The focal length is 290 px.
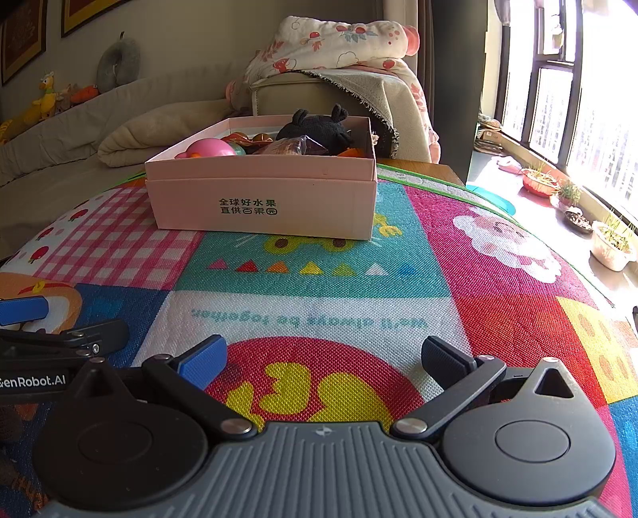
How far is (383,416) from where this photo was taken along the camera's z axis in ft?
0.403

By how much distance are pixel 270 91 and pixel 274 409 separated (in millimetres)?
442

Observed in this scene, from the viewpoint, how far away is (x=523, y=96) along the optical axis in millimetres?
2261

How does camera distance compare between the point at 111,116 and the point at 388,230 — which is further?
the point at 111,116

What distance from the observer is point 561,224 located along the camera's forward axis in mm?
1435

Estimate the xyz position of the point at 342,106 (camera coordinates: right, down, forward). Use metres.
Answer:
(0.028, -0.241, 0.398)

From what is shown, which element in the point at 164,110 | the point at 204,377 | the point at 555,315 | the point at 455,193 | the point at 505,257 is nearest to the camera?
the point at 204,377

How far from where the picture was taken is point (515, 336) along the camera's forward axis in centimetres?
15.3

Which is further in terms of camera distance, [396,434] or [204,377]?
[204,377]

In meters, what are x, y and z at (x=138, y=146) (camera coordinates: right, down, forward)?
(-0.497, -0.325, 0.637)

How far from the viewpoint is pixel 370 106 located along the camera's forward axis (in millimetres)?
360

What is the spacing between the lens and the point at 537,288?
0.615ft

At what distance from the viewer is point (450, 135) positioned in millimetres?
891

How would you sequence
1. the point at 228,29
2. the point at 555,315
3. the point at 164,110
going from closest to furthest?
the point at 555,315, the point at 164,110, the point at 228,29

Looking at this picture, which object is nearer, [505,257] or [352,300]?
[352,300]

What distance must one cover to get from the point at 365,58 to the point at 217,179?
0.396 meters

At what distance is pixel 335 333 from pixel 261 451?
4.61 inches

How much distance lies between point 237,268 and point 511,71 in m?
3.829

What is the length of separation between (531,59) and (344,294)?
348.7 centimetres

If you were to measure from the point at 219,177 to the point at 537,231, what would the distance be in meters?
1.719

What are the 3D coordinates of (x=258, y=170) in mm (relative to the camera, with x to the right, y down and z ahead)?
(-48, -72, 210)

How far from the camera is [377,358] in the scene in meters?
0.150

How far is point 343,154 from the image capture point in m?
0.272
